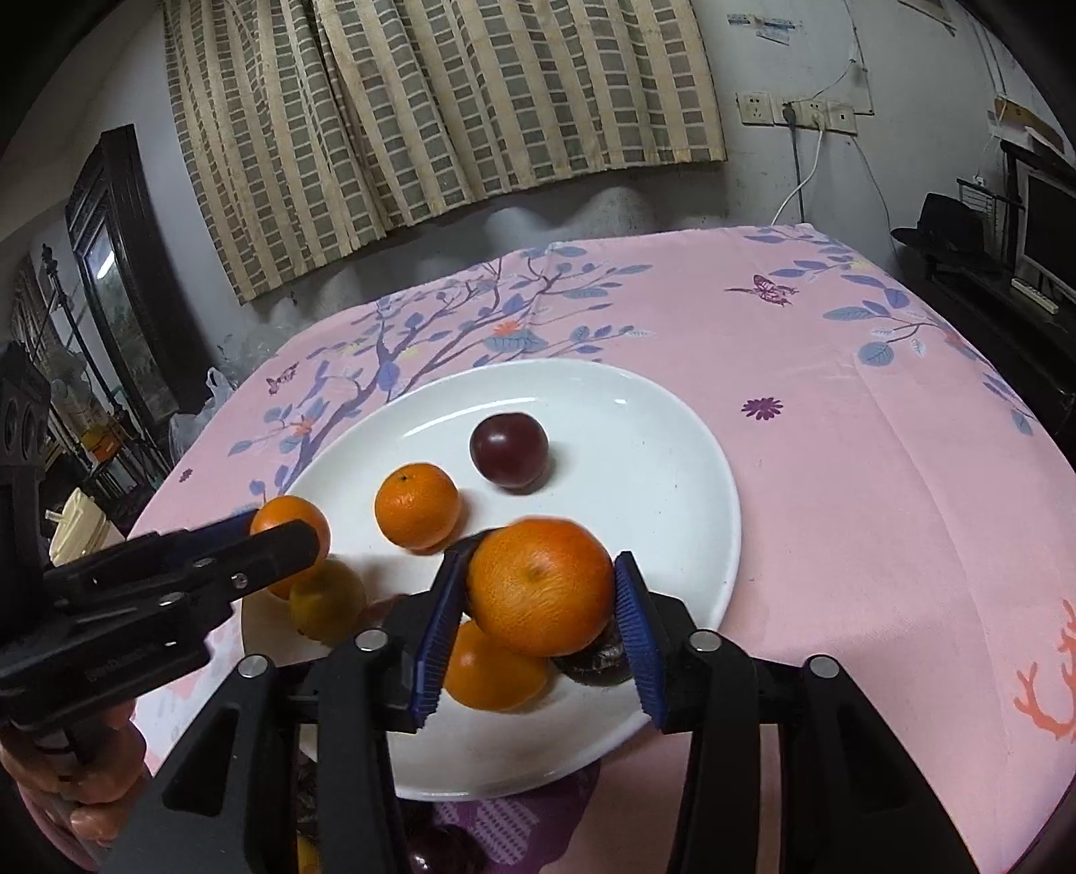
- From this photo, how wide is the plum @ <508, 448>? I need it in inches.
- 1.6 inches.
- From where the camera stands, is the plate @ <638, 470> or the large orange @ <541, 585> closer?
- The large orange.
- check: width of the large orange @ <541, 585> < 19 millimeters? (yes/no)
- No.
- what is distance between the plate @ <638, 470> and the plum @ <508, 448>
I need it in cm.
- 6.8 centimeters.
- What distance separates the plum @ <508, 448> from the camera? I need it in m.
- 0.206 meters.
